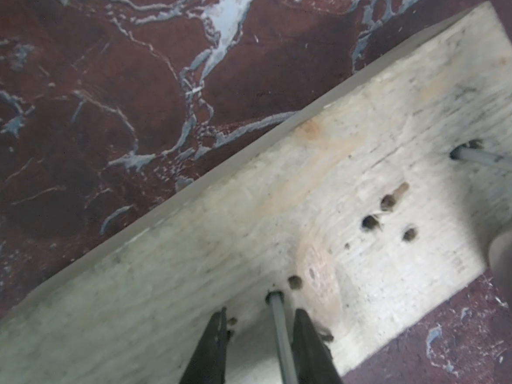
[request] How much lateral travel brings the tool tip in line with the spare nail at pixel column 282, row 343 in millimeters?
[reply] 7 right
